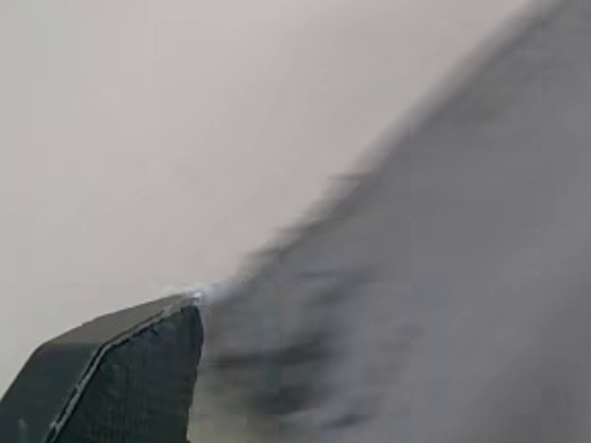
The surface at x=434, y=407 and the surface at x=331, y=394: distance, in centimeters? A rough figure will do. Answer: About 2 cm.
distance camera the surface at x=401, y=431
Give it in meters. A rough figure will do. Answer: About 0.15 m.
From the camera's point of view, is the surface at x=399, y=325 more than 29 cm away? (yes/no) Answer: No.
